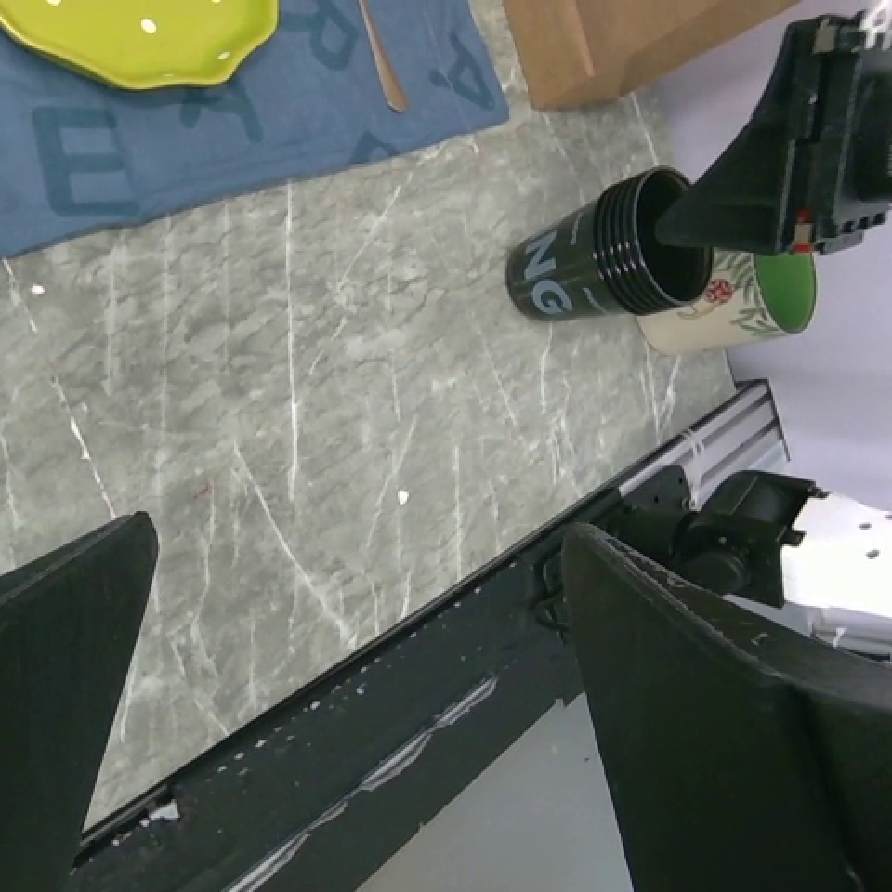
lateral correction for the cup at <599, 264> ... right
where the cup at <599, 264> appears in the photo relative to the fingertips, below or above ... above
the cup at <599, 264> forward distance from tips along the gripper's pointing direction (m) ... 0.306
